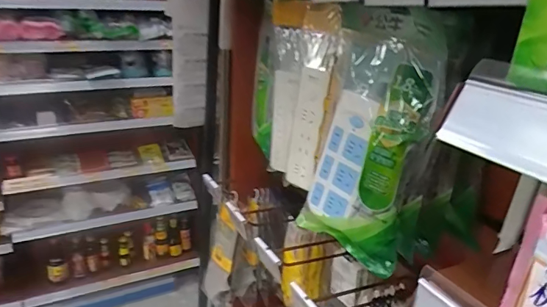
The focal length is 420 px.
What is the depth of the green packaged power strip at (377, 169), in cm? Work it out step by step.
Endpoints: (416, 33), (357, 260)
Physical size: about 29.6 cm
Size in pixels = sqrt((416 - 357)^2 + (260 - 33)^2) = 235 px
Distance = focal length * physical size / size in pixels = 420 * 29.6 / 235 = 52.9 cm
